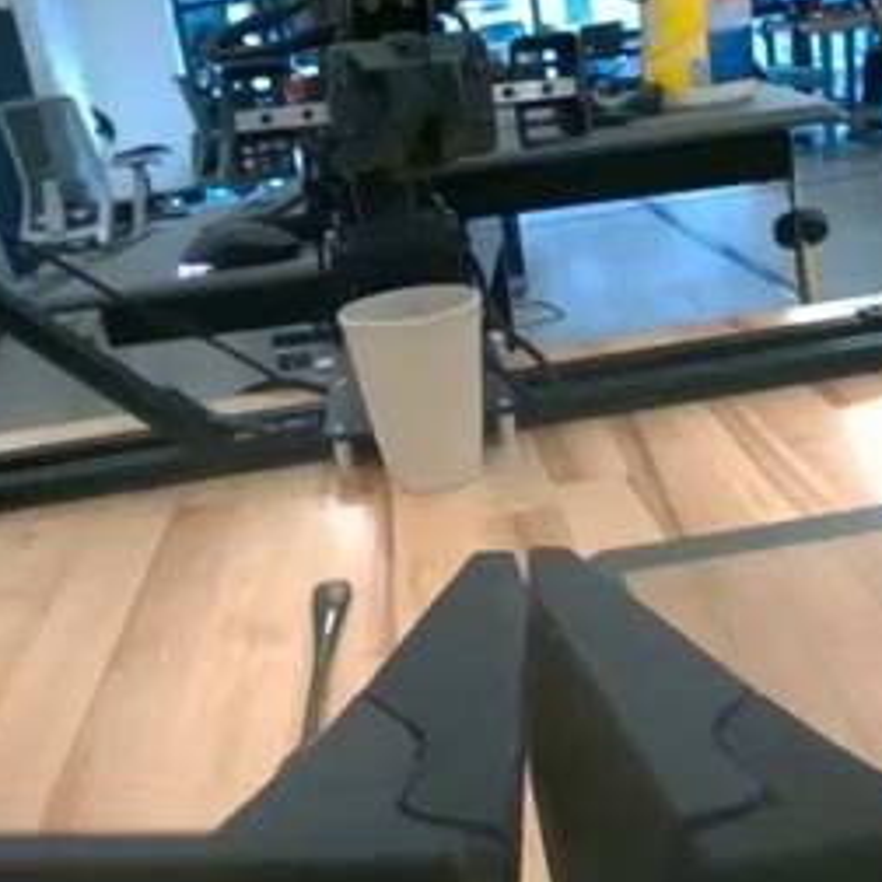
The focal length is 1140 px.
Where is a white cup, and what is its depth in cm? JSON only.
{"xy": [414, 379], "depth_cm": 64.1}
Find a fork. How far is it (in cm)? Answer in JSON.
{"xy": [327, 652], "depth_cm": 51.2}
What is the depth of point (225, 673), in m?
0.506
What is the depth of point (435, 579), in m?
0.566
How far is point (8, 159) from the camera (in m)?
4.974
